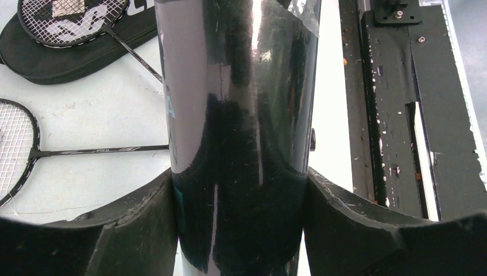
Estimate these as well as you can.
Prompt: To put the black bag seen at (47, 65) at the racket seen at (20, 152), which way in the frame must it move? Answer with up or down.
Response: down

Prompt: Move the black bag seen at (47, 65), not the camera: which way, horizontally, gets it centred in the image?
Response: right

Prompt: As pictured, is the racket seen at (20, 152) to the left or the right of the gripper fingers?
Response: left

